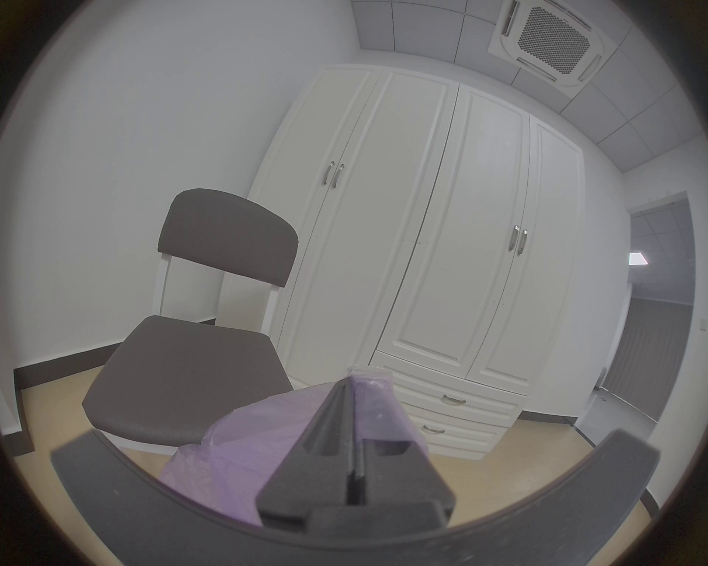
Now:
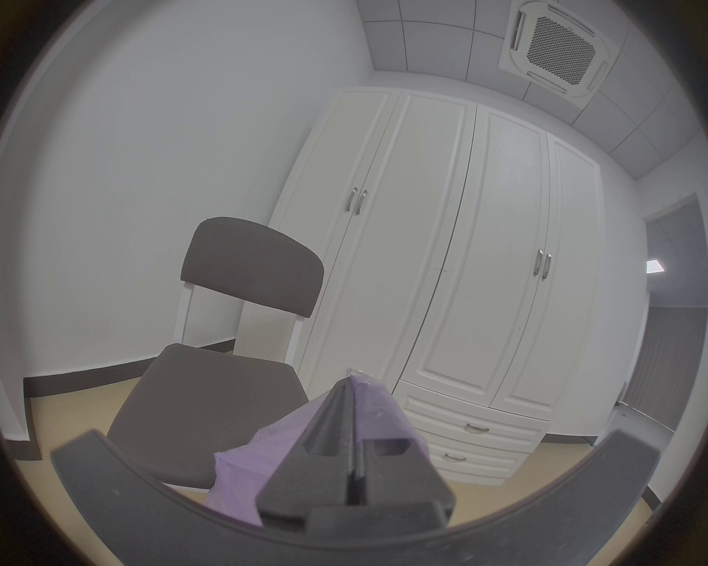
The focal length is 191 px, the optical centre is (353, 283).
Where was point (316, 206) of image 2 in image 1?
[294, 180]
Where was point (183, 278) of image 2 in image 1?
[160, 249]
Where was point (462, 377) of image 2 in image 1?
[438, 348]
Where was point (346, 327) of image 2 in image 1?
[322, 298]
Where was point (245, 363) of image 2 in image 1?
[221, 333]
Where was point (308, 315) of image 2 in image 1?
[283, 285]
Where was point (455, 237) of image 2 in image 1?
[430, 210]
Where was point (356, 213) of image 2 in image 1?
[333, 187]
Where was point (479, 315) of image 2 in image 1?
[454, 287]
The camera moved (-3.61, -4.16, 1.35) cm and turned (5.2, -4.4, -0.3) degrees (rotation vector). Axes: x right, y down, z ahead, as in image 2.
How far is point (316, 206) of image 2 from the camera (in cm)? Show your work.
Match in image 1: (294, 180)
Lens distortion: too large to triangulate
Estimated depth ~ 79.2 cm
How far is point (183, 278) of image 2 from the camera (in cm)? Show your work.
Match in image 1: (160, 249)
Lens distortion: too large to triangulate
Estimated depth ~ 38.3 cm
